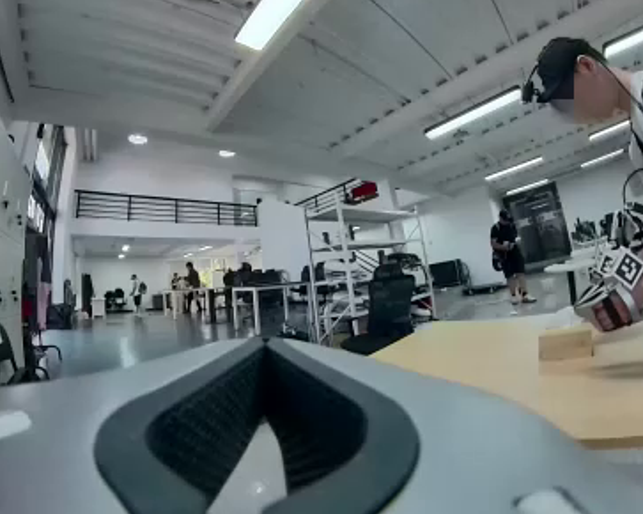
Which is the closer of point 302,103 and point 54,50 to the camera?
point 54,50

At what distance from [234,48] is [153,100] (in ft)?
3.394

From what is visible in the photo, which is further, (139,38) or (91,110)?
(91,110)

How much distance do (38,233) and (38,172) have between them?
91.94 inches

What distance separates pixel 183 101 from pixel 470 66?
294.3 cm

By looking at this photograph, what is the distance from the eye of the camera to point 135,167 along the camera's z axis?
15.648ft

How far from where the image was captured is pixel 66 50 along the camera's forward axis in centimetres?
104.6

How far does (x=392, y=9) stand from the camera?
4.805 feet

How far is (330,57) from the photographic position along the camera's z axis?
6.266 feet

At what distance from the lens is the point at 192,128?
7.466ft

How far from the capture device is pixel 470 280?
5739mm

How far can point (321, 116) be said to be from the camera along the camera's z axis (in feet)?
9.241

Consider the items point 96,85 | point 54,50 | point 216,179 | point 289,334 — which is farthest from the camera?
point 216,179

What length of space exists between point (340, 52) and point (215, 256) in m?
5.554

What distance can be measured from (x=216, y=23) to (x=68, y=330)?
17.640 feet

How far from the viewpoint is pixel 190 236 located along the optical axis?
5565 millimetres

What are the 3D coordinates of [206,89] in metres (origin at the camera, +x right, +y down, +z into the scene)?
(-1.031, -1.542, 1.996)

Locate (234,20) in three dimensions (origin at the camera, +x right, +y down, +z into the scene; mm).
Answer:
(-545, -1638, 1342)

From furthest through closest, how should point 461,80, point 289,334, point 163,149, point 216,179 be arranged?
1. point 216,179
2. point 163,149
3. point 289,334
4. point 461,80

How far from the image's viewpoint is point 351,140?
3.487 meters

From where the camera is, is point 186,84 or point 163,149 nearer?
point 186,84

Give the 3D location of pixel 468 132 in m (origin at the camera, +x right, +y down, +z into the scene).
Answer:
(2.286, -1.774, 3.610)

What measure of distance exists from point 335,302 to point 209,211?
4.061 meters
